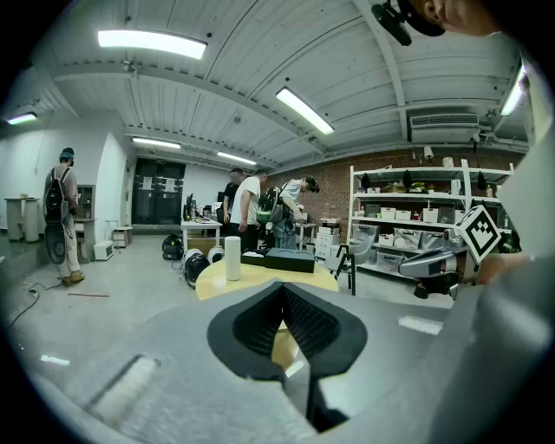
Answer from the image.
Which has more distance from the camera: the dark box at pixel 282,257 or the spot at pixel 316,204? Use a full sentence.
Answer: Of the spot at pixel 316,204 and the dark box at pixel 282,257, the more distant from the viewpoint is the spot at pixel 316,204.
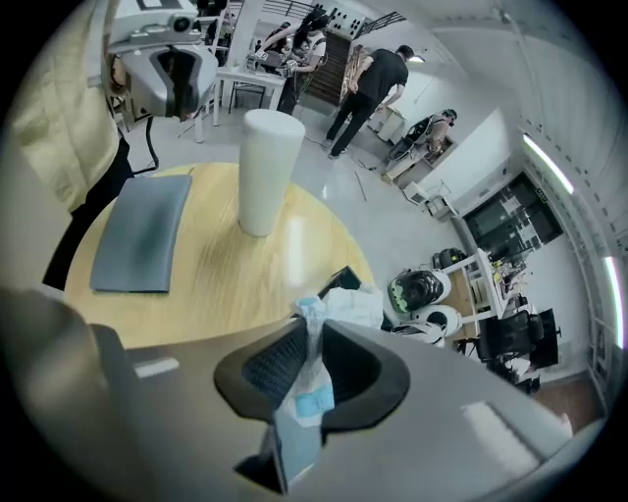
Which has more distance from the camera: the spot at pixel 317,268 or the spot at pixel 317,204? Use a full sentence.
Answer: Of the spot at pixel 317,204 and the spot at pixel 317,268, the more distant from the viewpoint is the spot at pixel 317,204.
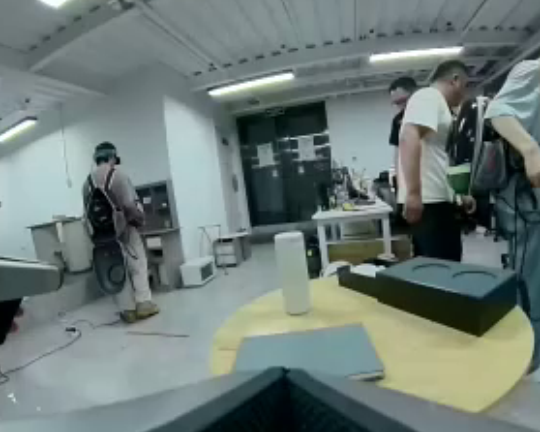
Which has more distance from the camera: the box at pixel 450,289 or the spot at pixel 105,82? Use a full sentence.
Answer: Of the spot at pixel 105,82 and the box at pixel 450,289, the more distant from the viewpoint is the spot at pixel 105,82.
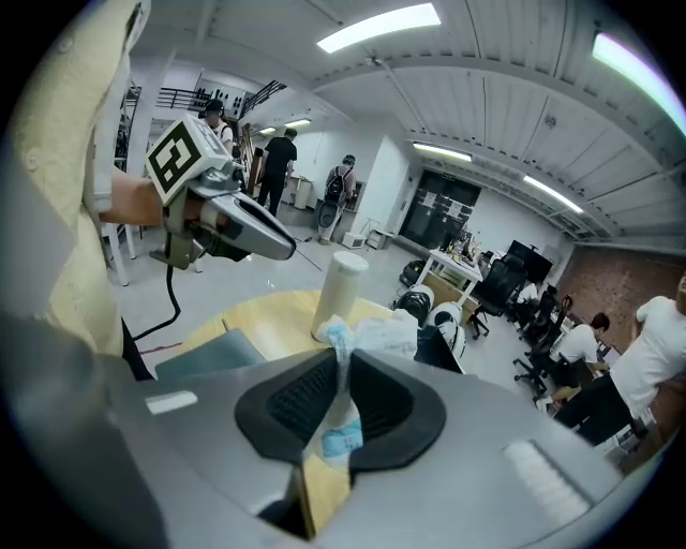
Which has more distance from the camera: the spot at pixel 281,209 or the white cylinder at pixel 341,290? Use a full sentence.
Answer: Of the white cylinder at pixel 341,290 and the spot at pixel 281,209, the more distant from the viewpoint is the spot at pixel 281,209.
